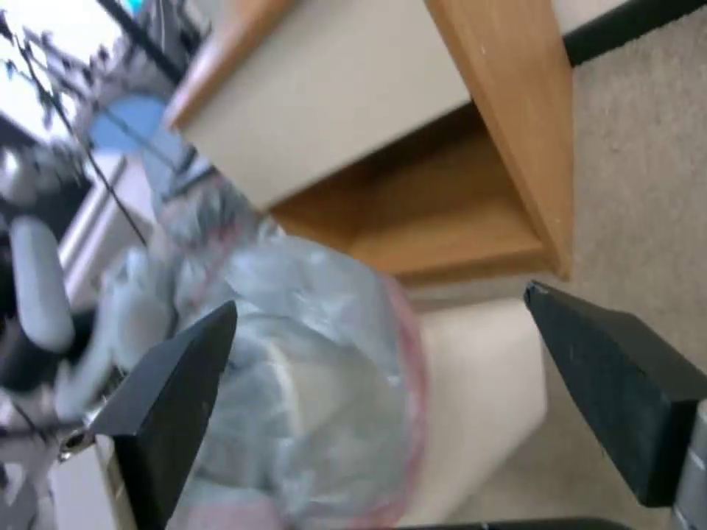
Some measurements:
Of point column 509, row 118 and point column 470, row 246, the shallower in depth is point column 509, row 118.
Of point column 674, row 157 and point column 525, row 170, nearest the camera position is point column 525, row 170.
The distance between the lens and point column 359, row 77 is three hundred seventy-two millimetres.
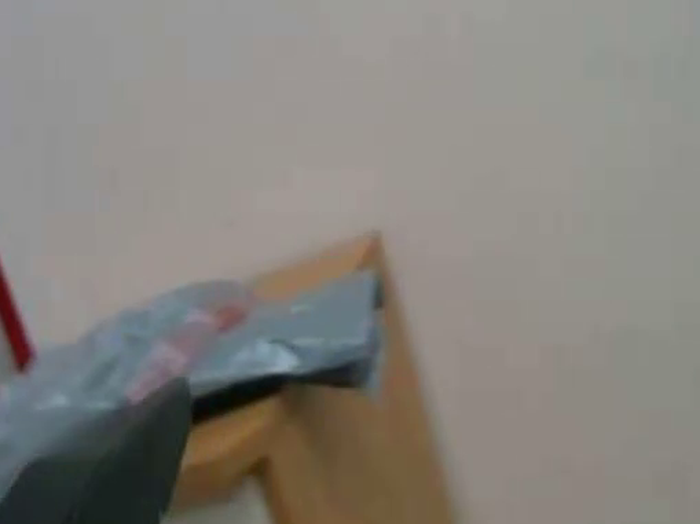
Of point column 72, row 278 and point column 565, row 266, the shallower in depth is point column 565, row 266.
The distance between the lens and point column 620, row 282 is six hundred twenty-six millimetres.
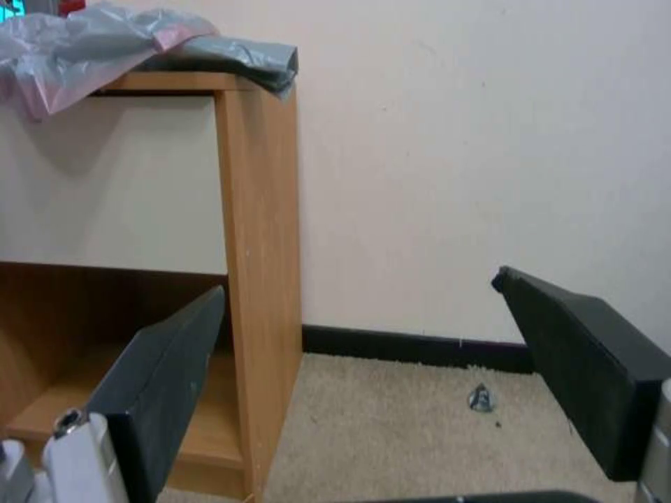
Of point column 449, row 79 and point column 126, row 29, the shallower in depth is point column 126, row 29.
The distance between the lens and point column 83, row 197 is three hundred ninety-seven millimetres.
